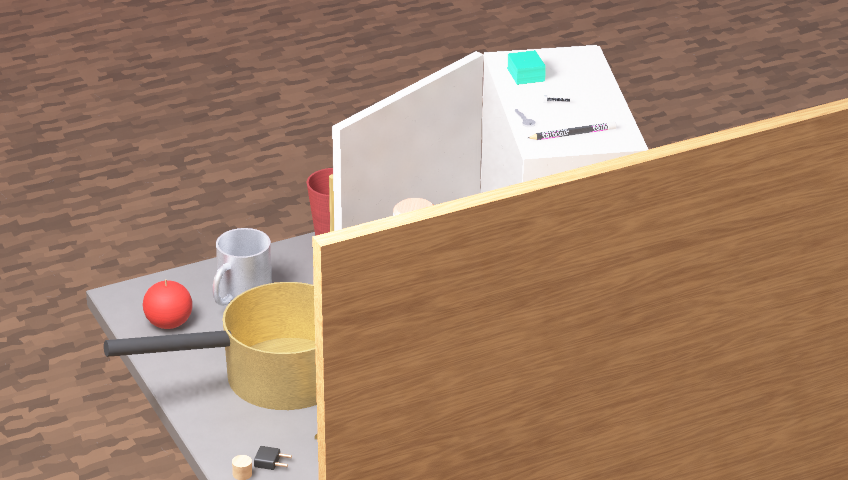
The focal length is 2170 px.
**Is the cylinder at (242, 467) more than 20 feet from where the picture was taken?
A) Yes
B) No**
B

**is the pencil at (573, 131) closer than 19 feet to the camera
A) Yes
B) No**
A

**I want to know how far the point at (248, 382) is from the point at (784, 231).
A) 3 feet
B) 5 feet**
A

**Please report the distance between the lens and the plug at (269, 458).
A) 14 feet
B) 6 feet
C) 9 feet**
C

